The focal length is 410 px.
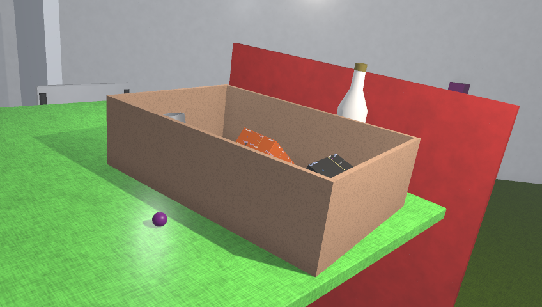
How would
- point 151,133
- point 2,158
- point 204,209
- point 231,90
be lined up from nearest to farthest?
point 204,209, point 151,133, point 2,158, point 231,90

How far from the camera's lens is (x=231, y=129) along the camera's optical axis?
1259 mm

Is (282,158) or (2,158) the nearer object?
(282,158)

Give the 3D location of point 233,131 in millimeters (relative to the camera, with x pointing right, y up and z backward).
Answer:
(-114, 67, -1256)

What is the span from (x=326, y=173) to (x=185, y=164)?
308 millimetres

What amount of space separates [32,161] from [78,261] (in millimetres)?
441

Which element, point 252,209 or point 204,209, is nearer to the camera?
point 252,209

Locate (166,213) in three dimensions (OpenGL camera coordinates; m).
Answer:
(-0.206, -0.118, -0.808)

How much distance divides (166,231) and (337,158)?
44.6 centimetres

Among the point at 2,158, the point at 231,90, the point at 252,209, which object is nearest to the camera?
the point at 252,209

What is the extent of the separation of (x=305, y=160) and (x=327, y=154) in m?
0.074

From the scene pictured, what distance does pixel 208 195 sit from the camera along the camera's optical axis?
79.2cm

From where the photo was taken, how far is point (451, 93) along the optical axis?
1252 millimetres

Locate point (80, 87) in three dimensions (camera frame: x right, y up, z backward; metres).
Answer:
(-0.863, 0.296, -1.858)

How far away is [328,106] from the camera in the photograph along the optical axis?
1582 mm

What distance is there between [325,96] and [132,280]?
3.736ft

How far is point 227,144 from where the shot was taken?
735 millimetres

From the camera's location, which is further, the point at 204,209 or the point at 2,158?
the point at 2,158

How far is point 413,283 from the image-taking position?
1444 mm

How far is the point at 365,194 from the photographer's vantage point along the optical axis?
0.744 meters

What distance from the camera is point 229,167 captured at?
0.743 m

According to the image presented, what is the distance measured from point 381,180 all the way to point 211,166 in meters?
0.325

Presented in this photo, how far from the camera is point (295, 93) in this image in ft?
5.547
